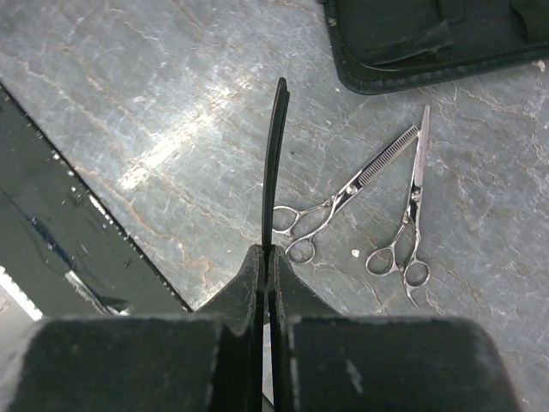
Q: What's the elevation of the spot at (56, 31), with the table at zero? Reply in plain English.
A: Relative to the table, the height of the spot at (56, 31) is 0.0in.
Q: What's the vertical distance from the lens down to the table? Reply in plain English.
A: The lens's height over the table is 11.2in.
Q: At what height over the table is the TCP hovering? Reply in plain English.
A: The fingertips are 5.5in off the table.
